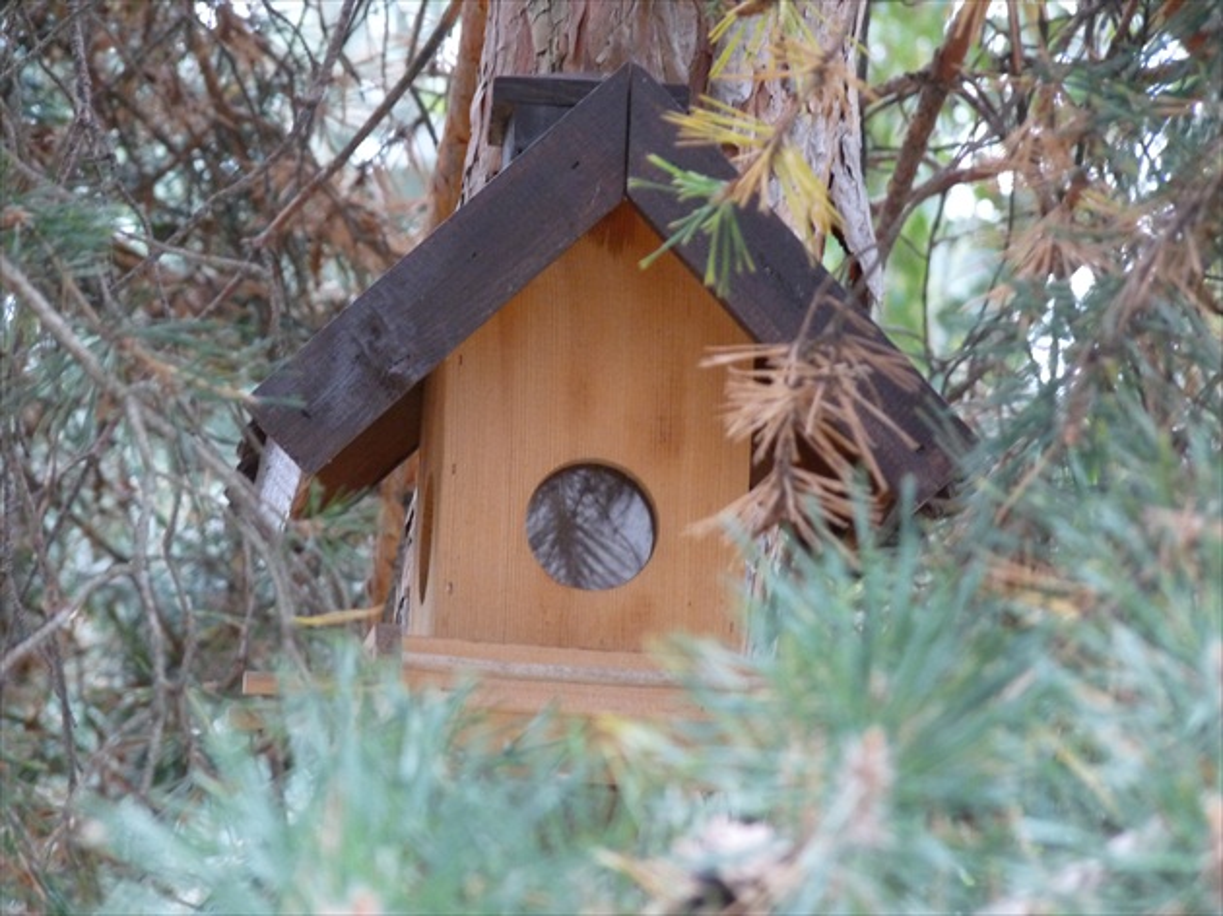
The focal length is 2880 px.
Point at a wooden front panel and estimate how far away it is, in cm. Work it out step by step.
Pixel: (579, 410)
Endpoints: (525, 643), (641, 220)
Size in the image = √((641 - 525)² + (643 - 220)²) = 439 px
Actual size ≈ 17.8 cm
Distance from the camera = focal length · actual size / size in the image = 2880 · 17.8 / 439 = 116.8 cm
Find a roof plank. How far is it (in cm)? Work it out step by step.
Pixel: (794, 297)
Endpoints: (631, 88), (954, 476)
Size in the image = √((954 - 631)² + (476 - 88)²) = 505 px
Actual size ≈ 19.5 cm
Distance from the camera = focal length · actual size / size in the image = 2880 · 19.5 / 505 = 111.2 cm
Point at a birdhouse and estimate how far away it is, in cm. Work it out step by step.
Pixel: (567, 404)
Endpoints: (503, 695), (655, 84)
Size in the image = √((655 - 503)² + (695 - 84)²) = 630 px
Actual size ≈ 25.3 cm
Distance from the camera = focal length · actual size / size in the image = 2880 · 25.3 / 630 = 115.7 cm
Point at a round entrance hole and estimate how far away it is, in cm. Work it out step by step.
Pixel: (591, 526)
Endpoints: (534, 491), (645, 563)
Size in the image = √((645 - 534)² + (563 - 491)²) = 132 px
Actual size ≈ 5.4 cm
Distance from the camera = focal length · actual size / size in the image = 2880 · 5.4 / 132 = 117.8 cm
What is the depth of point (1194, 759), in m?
0.749
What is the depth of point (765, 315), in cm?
111.3
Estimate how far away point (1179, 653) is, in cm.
75.4
